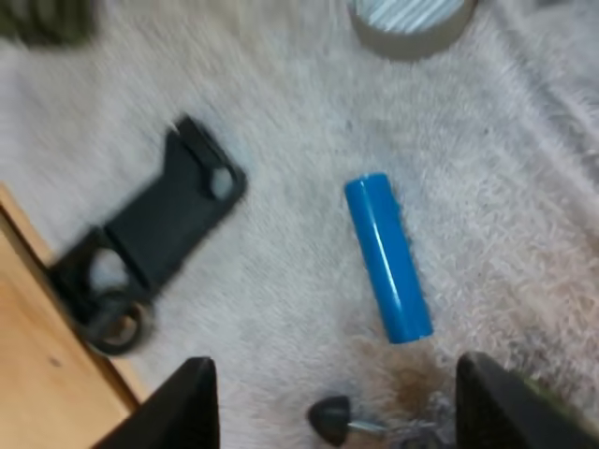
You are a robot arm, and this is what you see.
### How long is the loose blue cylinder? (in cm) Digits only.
6.4

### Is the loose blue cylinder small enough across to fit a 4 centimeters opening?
yes

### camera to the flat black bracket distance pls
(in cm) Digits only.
23.8

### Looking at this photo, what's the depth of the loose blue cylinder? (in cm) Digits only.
21.4

